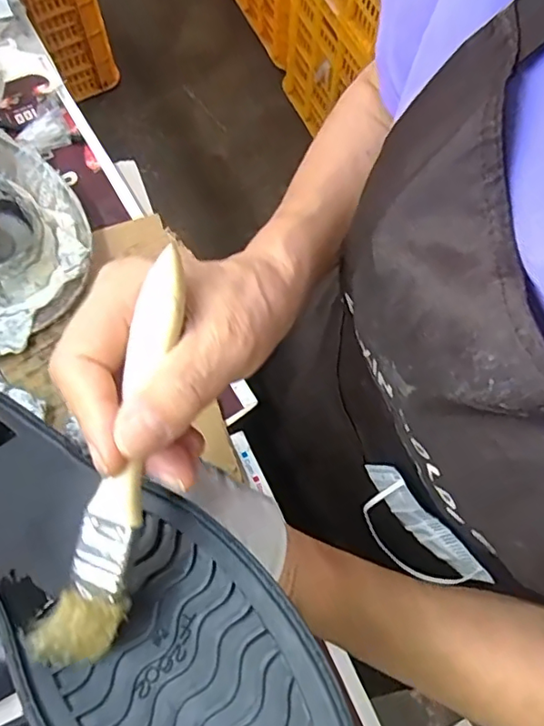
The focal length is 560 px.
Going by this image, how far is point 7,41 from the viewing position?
22.02 inches

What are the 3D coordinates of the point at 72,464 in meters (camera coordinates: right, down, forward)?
(-0.089, 0.045, 0.244)

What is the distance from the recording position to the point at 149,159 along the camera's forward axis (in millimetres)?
1511

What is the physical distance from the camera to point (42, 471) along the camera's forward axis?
23.9 centimetres

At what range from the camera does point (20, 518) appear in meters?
0.224

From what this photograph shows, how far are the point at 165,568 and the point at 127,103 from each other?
162.4 centimetres

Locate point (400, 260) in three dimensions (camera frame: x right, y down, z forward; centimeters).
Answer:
(5.2, -4.3, 23.7)

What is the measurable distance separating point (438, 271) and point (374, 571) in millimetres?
151

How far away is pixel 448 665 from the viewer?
0.888 ft

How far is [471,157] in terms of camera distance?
218 mm

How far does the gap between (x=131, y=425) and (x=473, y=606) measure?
7.83 inches

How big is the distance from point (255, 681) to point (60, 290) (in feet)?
1.048

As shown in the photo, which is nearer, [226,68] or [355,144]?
[355,144]

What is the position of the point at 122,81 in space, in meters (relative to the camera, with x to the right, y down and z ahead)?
(-0.433, -0.814, 1.572)

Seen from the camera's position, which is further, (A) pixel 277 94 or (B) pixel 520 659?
(A) pixel 277 94

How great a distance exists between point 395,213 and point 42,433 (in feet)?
0.602

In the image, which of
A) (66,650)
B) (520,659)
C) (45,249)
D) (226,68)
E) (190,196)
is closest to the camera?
(66,650)

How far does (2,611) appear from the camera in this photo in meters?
0.198

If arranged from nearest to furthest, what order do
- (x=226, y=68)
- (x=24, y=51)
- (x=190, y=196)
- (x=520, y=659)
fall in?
(x=520, y=659), (x=24, y=51), (x=190, y=196), (x=226, y=68)

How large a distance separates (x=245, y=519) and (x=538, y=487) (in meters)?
0.118

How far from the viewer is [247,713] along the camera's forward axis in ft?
0.583

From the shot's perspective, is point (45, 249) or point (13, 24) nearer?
point (45, 249)

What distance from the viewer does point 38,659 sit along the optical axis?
191mm
